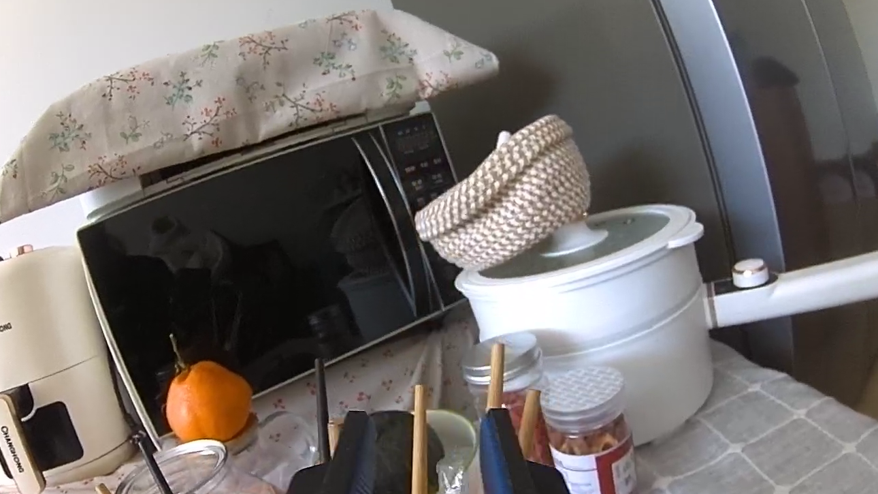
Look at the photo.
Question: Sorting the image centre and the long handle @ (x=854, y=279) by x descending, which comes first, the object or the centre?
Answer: The object.

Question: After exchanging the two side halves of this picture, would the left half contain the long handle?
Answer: Yes.

